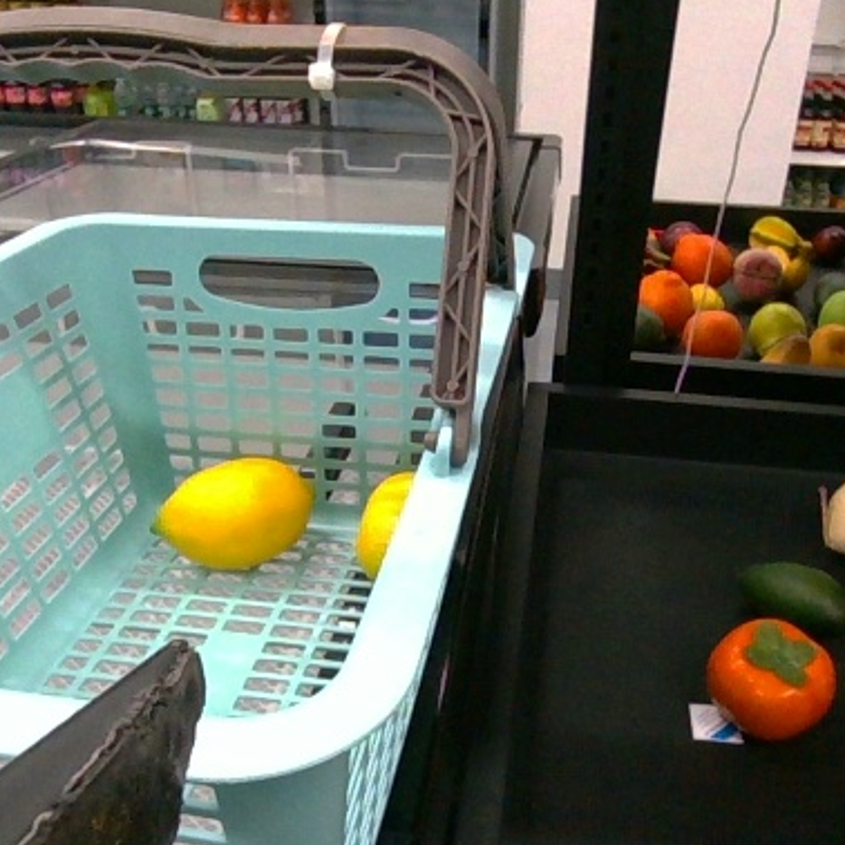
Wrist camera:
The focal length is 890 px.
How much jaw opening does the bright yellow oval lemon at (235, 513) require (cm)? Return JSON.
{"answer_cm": 6.7}
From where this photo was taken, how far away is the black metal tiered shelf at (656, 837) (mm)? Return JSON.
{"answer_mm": 567}
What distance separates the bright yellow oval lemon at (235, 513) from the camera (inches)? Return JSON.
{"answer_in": 19.5}
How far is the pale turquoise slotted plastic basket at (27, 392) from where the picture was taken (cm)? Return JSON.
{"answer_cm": 46.6}
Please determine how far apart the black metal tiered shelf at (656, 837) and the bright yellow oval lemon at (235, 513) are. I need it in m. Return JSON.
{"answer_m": 0.332}
